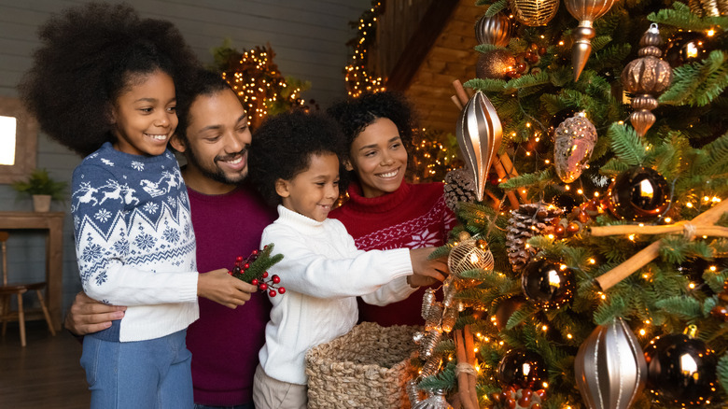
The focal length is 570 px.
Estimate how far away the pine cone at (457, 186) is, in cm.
137.2
